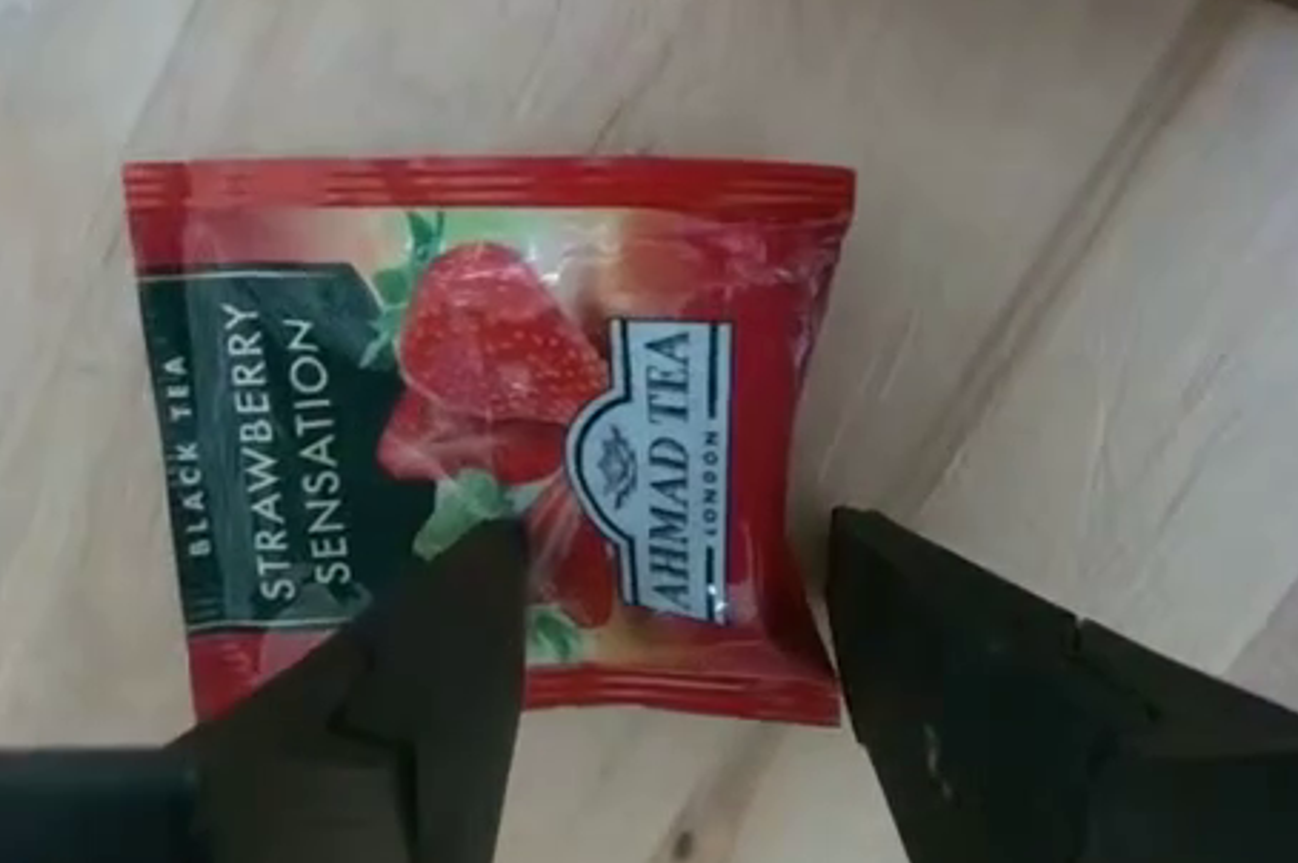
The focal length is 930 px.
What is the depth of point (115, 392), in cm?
9.9
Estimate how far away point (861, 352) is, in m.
0.096
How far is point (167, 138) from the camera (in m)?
0.094
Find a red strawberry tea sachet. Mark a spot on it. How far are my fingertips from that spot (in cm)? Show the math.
Where the fingertips would meet: pixel (671, 537), depth ≈ 11.0 cm
Red strawberry tea sachet: pixel (473, 338), depth ≈ 9.1 cm
Ahead = object depth − fingertip depth = 9.1 − 11.0 = -1.9 cm
Right of the fingertips ≈ -2.1 cm
Down from the fingertips ≈ -2.3 cm
Total distance = √(ahead² + right² + down²) = √((-1.9)² + (-2.1)² + (-2.3)²) = 3.6 cm
